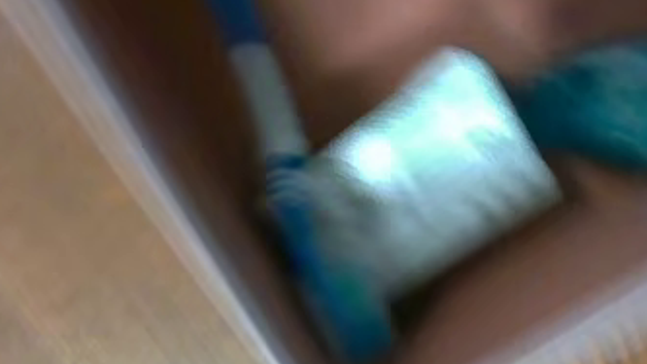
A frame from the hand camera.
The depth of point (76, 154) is 24.3 cm.
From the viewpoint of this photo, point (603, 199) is 23.1 cm away.
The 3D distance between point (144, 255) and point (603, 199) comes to 17.7 cm.
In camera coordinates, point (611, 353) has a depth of 25.2 cm.
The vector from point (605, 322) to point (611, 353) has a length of 11.2 cm.
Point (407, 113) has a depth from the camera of 21.6 cm.
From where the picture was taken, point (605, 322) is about 15.8 cm away.
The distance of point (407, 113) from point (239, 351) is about 11.7 cm.
